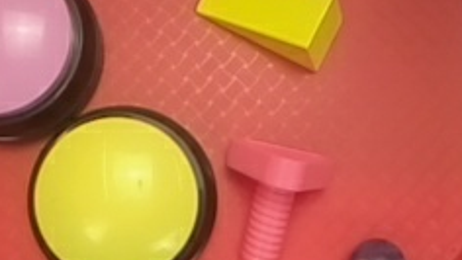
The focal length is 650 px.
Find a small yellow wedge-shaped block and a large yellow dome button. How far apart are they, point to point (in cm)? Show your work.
Small yellow wedge-shaped block: at (273, 12), depth ~ 29.4 cm
Large yellow dome button: at (122, 200), depth ~ 27.6 cm
Offset in the image plane ~ 10.8 cm
Depth offset = 29.4 - 27.6 = 1.8 cm
Total distance = sqrt(offset in the image plane**2 + depth offset**2) = sqrt(10.8**2 + 1.8**2) = 10.9 cm
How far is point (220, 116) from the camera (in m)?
0.307
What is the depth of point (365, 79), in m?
0.308
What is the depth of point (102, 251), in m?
0.277
